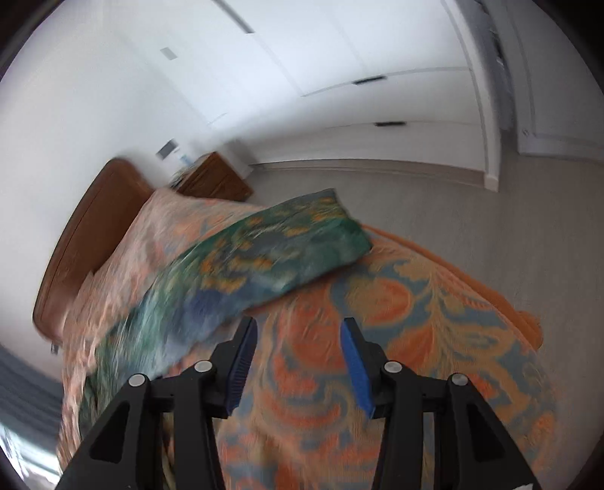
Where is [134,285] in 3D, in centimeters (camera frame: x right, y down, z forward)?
(-39.8, 5.7, 46.8)

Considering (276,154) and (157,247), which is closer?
(157,247)

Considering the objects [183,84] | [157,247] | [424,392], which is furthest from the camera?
[183,84]

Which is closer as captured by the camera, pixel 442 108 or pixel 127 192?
pixel 442 108

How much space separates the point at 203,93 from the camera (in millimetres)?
1406

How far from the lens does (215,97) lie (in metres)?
1.394

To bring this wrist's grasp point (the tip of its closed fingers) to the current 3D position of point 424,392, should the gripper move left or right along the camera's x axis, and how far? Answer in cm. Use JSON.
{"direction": "right", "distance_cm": 4.3}

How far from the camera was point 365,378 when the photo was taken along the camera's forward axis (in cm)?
7.2

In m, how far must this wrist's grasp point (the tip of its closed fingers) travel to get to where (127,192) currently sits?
2.021

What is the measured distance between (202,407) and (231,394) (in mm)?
16

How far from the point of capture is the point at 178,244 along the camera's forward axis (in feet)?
1.328

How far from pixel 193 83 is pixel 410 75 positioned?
5.384 ft

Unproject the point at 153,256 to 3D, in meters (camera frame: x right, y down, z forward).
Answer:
(-0.339, -0.013, 0.475)

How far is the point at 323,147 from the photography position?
4.455 ft

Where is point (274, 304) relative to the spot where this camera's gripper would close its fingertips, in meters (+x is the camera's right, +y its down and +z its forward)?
(-0.021, 0.001, 0.076)

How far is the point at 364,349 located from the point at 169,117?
2.357 metres

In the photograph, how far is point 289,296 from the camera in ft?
0.665

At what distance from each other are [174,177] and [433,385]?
7.344 feet

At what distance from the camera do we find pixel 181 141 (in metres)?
1.761

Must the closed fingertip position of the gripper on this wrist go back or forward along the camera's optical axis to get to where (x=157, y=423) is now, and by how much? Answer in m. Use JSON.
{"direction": "back", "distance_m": 0.074}

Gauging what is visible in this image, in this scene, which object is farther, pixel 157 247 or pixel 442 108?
pixel 442 108

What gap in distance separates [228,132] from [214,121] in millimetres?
182

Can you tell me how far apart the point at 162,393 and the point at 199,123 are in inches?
94.53

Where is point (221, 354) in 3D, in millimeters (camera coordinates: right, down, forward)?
(-30, 37, 84)

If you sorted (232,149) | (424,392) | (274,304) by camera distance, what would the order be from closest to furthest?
(424,392)
(274,304)
(232,149)

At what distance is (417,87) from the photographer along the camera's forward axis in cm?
64.0

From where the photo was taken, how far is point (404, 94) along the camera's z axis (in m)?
0.707
